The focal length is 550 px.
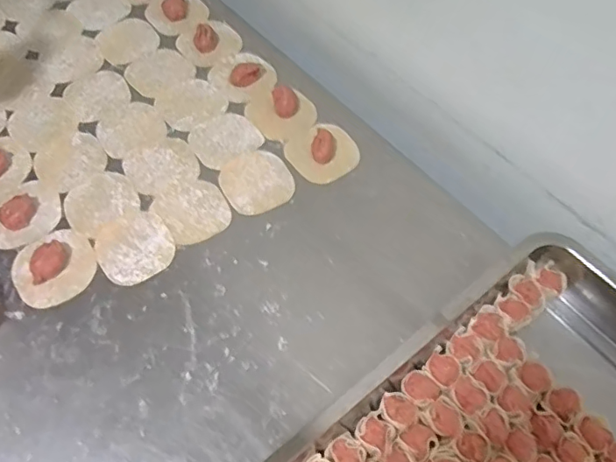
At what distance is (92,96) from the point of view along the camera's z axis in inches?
26.24

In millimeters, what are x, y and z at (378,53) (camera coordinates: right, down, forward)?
(81, -203, 630)

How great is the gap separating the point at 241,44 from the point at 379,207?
30.7 centimetres

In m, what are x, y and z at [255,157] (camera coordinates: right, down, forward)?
(-0.061, -0.086, 0.635)

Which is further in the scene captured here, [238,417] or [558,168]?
[558,168]

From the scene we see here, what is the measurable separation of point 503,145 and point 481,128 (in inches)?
1.14

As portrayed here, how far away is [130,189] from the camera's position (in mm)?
605

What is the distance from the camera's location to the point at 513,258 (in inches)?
20.66

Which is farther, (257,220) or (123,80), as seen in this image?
(123,80)

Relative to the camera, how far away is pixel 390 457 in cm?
44.7

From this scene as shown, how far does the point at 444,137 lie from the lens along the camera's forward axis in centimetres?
60.5

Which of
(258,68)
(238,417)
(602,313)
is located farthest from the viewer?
(258,68)

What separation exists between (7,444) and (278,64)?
0.518 meters

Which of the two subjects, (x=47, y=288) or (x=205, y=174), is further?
(x=205, y=174)

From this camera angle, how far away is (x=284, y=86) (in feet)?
2.220

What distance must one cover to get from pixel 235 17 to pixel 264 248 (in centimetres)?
36.0

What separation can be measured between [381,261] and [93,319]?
0.960 ft

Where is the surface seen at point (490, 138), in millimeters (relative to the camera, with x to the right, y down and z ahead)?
(190, -96, 576)

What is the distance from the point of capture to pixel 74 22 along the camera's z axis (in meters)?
0.722

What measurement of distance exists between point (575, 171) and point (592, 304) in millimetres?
164

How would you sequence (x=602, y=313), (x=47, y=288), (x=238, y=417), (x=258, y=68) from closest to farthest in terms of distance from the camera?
(x=238, y=417) → (x=47, y=288) → (x=602, y=313) → (x=258, y=68)

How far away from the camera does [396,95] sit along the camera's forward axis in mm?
626

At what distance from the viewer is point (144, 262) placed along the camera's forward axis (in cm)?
56.1
